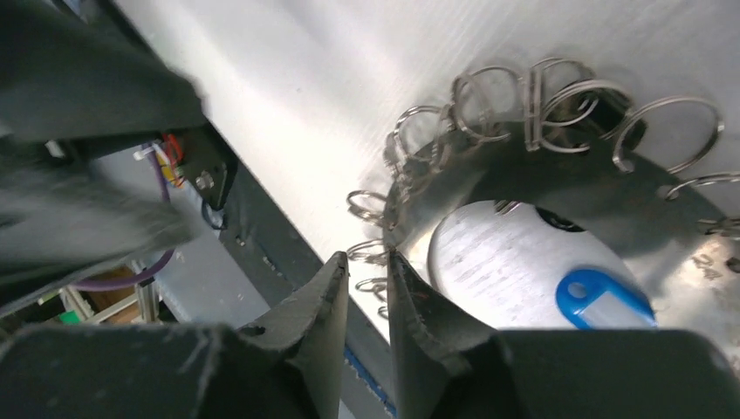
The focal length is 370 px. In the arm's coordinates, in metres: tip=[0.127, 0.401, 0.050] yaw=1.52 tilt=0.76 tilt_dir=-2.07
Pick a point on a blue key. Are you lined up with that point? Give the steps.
Blue key: at (601, 298)
Going straight down, the gripper lands at: (403, 224)
Offset right in the picture ≈ 0.080 m
Offset up in the picture ≈ 0.006 m, ignoring height (the point only appears below the landing spot because of the viewpoint)
Picture right, in the arm's axes = (cos(yaw), sin(yaw)) = (cos(1.52), sin(1.52)) = (0.051, 0.999)
Picture up, in the arm's axes = (-sin(yaw), cos(yaw)) = (-0.999, 0.051)
Move = offset right · picture right + offset up · picture up = 0.080 · (0.051, 0.999) + 0.006 · (-0.999, 0.051) = (-0.002, 0.080) m
Goal = tip + move = (0.127, 0.401) + (-0.002, 0.080) = (0.125, 0.481) m
Length of the move = √((-0.002)² + 0.080²) = 0.080 m
Lined up (within 0.02 m)? 0.080 ≥ 0.02, so no
